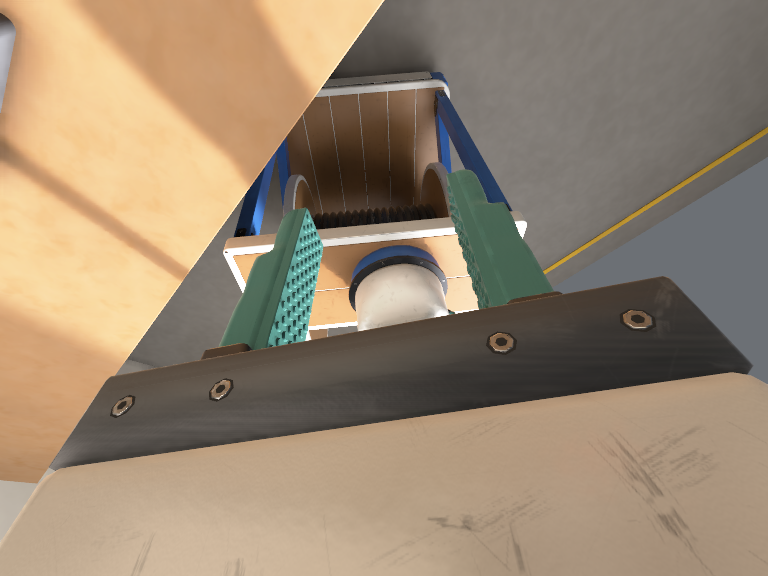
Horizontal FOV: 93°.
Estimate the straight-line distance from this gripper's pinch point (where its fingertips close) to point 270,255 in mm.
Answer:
50

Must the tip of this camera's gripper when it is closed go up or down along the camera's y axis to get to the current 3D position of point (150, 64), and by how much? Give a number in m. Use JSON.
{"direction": "up", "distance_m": 0.207}

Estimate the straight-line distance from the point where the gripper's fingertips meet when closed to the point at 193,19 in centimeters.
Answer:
37.2

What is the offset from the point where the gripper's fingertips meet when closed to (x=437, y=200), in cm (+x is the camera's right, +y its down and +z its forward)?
(15.0, -21.3, 86.8)

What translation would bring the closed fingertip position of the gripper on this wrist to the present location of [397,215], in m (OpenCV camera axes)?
(0.040, -0.178, 0.906)

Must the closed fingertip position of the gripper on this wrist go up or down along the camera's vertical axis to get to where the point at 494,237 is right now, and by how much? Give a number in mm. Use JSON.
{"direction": "down", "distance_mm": 17}

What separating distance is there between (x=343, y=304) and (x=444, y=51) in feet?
3.05

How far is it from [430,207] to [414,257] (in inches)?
19.76

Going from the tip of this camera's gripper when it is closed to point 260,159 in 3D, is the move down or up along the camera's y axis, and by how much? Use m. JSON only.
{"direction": "up", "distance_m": 0.137}

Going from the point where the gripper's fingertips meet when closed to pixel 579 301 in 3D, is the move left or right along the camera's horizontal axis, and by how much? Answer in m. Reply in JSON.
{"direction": "right", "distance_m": 0.035}

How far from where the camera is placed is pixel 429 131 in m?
1.19

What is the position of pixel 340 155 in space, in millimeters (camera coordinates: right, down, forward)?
(-145, -442, 1218)

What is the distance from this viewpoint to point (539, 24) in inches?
44.43

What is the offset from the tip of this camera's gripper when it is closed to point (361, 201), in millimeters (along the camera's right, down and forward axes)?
(-82, -290, 1207)

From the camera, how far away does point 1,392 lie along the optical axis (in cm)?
81.3

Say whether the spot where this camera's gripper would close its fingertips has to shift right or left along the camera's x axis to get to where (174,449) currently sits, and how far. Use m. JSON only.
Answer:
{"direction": "left", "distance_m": 0.033}

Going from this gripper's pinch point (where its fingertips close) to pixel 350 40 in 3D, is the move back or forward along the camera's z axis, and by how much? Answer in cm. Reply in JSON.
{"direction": "forward", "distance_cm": 24.1}

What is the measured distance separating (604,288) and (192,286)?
78.49 inches

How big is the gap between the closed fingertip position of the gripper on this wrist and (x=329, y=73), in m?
0.34

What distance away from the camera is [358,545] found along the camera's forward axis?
0.04 meters
